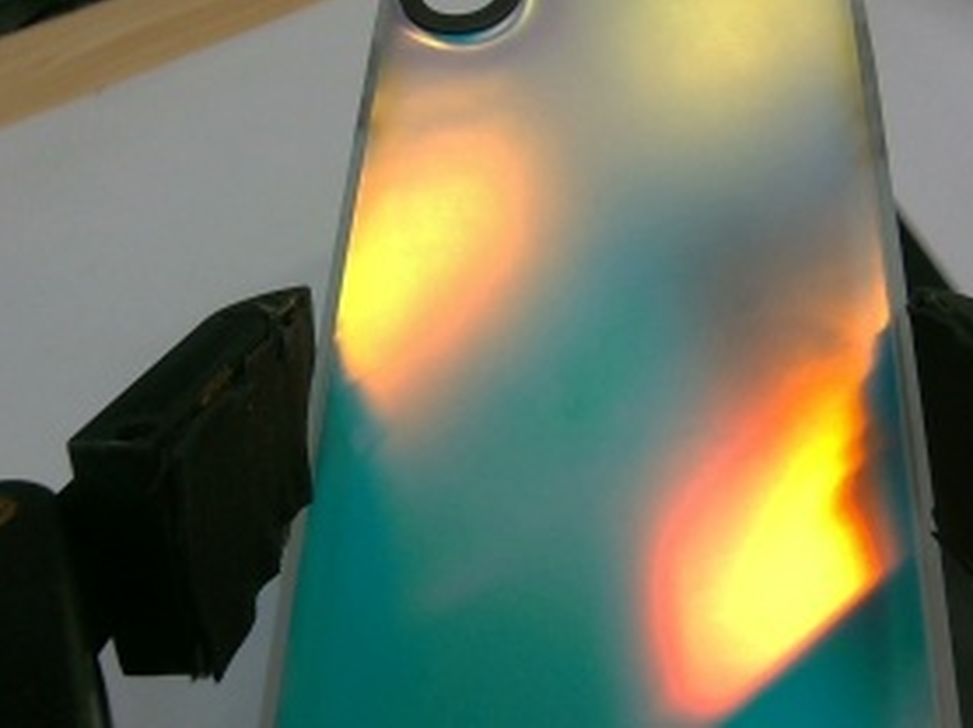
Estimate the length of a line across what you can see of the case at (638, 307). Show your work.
Real size ≈ 6.5 cm
Endpoints: (337, 307), (901, 307)
Apparent size = 901 - 337 = 564 px
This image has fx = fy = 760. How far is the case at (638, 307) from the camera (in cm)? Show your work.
Distance from the camera = focal length * real size / apparent size = 760 * 6.5 / 564 = 8.8 cm
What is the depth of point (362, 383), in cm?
9.1
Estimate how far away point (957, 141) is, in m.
0.28
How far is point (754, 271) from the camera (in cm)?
8.6
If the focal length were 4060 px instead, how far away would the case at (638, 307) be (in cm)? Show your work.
Distance from the camera = focal length * real size / apparent size = 4060 * 6.5 / 564 = 46.8 cm
